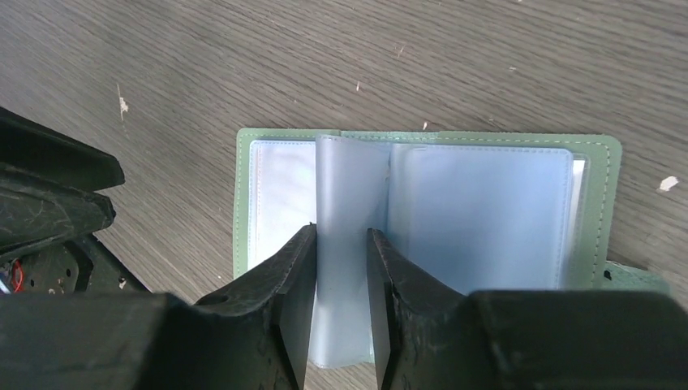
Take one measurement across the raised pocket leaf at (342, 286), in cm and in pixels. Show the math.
Real size ≈ 9.1 cm
Opposite edges: (336, 366), (354, 139)
Apparent size = √((354 - 336)² + (366 - 139)²) = 228 px
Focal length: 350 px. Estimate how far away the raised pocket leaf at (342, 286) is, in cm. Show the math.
Depth = focal length × real size / apparent size = 350 × 9.1 / 228 = 14.0 cm
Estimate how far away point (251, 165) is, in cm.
18.2
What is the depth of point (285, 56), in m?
0.168
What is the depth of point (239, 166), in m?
0.186
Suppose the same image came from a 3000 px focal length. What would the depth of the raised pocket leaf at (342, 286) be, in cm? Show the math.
Depth = focal length × real size / apparent size = 3000 × 9.1 / 228 = 119.7 cm
